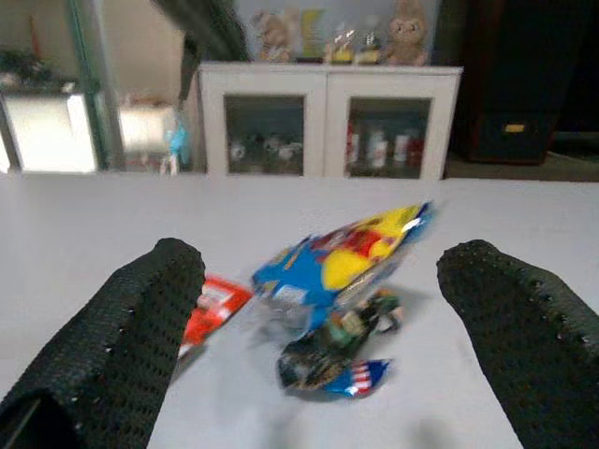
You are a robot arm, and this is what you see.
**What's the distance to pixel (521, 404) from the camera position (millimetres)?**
76 mm

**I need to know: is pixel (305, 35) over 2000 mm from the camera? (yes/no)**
no

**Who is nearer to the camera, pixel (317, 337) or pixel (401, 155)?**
pixel (317, 337)

